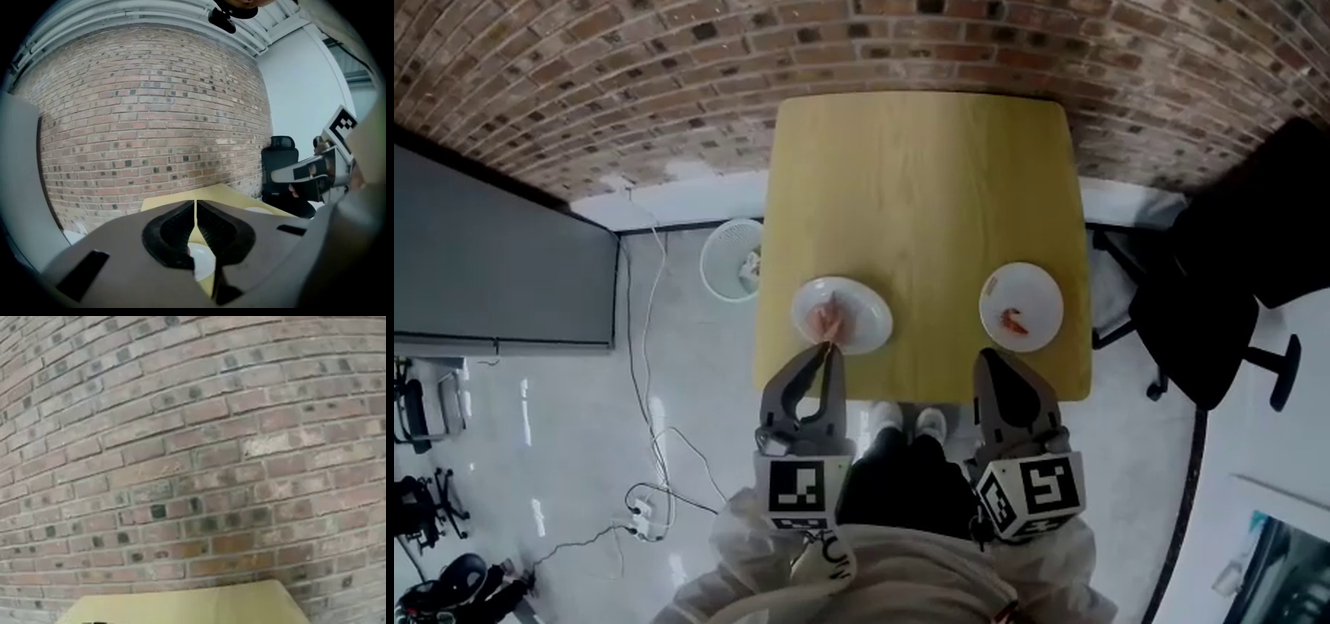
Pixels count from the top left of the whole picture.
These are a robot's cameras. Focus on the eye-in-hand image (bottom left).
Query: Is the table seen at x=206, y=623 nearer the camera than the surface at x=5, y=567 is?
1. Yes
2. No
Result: 1
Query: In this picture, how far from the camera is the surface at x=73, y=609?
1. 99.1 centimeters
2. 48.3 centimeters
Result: 2
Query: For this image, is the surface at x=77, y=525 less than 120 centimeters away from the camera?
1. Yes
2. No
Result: 1
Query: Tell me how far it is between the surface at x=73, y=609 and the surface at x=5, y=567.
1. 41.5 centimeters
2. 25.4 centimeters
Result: 1
